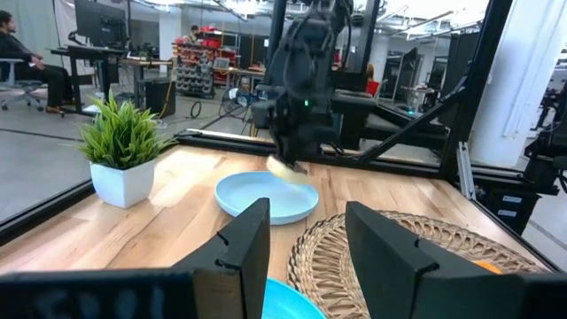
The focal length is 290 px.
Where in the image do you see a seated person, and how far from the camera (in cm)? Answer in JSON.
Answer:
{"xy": [27, 62], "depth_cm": 356.9}

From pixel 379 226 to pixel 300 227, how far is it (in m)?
0.391

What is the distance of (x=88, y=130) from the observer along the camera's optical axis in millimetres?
437

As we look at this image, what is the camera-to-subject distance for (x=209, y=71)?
4.731 metres

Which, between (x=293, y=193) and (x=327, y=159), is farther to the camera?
(x=327, y=159)

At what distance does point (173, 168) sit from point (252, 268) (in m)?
0.596

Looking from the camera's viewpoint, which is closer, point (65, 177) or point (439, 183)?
point (439, 183)

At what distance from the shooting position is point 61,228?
1.265 feet

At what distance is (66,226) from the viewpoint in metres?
0.391

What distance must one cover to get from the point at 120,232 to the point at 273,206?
0.236 metres

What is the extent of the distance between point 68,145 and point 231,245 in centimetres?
349.7

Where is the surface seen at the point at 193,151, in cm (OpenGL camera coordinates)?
(-23.7, 2.7, -73.6)

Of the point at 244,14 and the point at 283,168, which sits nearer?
the point at 283,168

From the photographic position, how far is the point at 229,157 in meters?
0.728

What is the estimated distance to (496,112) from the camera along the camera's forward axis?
3.086m

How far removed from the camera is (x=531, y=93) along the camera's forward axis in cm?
283.5

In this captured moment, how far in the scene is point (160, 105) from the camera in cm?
415.1

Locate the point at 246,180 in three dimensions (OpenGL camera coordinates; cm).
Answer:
(-7.9, -3.6, -58.0)
